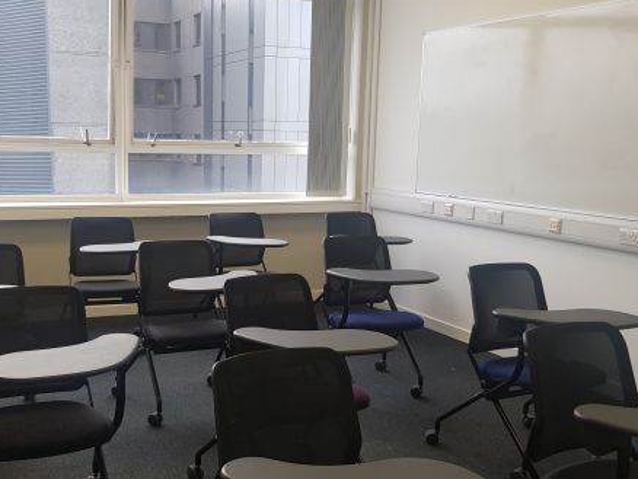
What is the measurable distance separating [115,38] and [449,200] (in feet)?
9.36

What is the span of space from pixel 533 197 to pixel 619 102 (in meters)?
0.82

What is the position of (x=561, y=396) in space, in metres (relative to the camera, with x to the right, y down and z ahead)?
(0.76, 0.50, 2.44)

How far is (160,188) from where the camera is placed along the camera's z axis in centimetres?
628

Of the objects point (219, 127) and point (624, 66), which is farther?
point (219, 127)

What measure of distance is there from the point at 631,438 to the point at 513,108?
3314 millimetres

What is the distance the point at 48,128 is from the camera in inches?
229

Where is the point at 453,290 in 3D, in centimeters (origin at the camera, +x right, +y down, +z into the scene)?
(100, 38, 578)

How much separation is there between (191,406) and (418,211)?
2.62 m

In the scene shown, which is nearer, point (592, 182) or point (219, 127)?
point (592, 182)

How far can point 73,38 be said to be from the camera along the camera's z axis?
5.82 m

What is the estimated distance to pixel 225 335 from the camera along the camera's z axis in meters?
3.90

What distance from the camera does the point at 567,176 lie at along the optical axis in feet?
15.4

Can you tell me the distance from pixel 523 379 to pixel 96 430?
189 cm

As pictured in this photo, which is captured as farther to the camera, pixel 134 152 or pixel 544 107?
pixel 134 152

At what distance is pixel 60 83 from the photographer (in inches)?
229

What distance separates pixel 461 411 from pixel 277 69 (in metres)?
3.60

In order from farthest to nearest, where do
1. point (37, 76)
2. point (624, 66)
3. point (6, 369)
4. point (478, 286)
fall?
1. point (37, 76)
2. point (624, 66)
3. point (478, 286)
4. point (6, 369)

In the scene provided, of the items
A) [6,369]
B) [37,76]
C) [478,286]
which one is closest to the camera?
[6,369]

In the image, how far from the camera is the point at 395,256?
6.32 metres

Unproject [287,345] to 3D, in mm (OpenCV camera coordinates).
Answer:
(-116, 392, 2809)

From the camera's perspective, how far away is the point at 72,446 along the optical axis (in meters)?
2.53

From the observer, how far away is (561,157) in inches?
187
